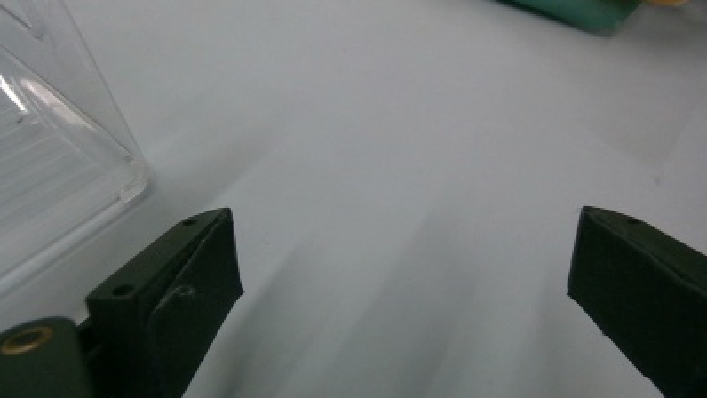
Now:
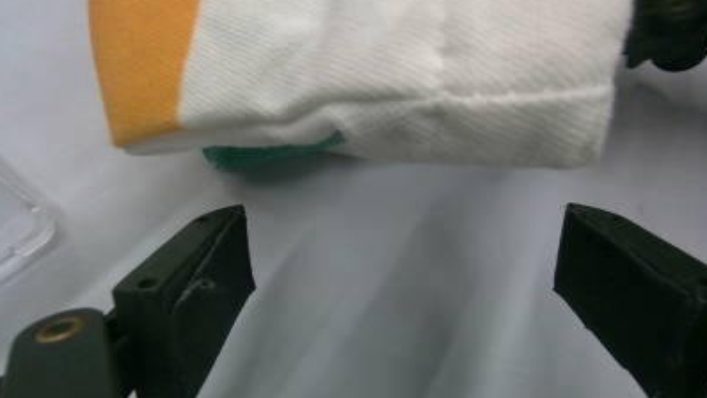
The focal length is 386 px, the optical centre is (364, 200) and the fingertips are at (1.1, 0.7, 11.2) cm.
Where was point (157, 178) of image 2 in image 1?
[227, 143]
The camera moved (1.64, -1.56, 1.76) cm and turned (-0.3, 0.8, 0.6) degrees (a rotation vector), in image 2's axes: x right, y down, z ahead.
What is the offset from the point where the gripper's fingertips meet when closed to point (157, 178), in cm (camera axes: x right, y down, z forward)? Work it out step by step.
In image 1: (227, 143)
Lens distortion: small
Without the rotation = (227, 143) rotated by (0.3, -0.8, -0.6) degrees = (220, 142)
Parallax in x = 220 - 157 = 63 px
Pixels from centre = 220 - 364 = -144 px
Depth = (focal length × move right - pixels from centre × move ahead) / parallax = (386 × 1.64 - (-144) × 1.76) / 63 = (633.04 - (-253.44)) / 63 = 886.48 / 63 = 14.1 cm
Right of the camera = (x - centre x) × depth / focal length = (157 - 364) × 14.1 / 386 = -7.6 cm
Down from the camera = (y - centre y) × depth / focal length = (178 - 200) × 14.1 / 386 = -0.8 cm
Offset = (right, down, depth) - fingertips = (-7.6, -0.8, 14.1) - (1.1, 0.7, 11.2) = (-8.7, -1.5, 2.9) cm
Is that point where the fingertips would close? no
